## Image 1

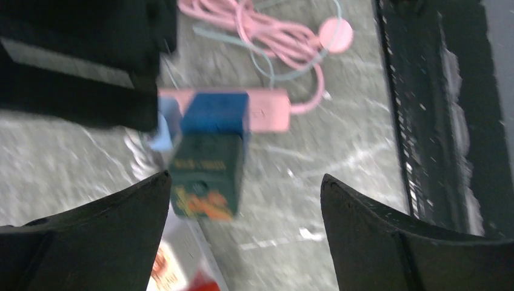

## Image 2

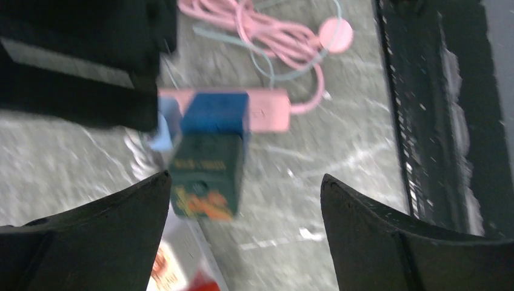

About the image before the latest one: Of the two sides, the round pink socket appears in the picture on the right.
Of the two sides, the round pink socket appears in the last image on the right.
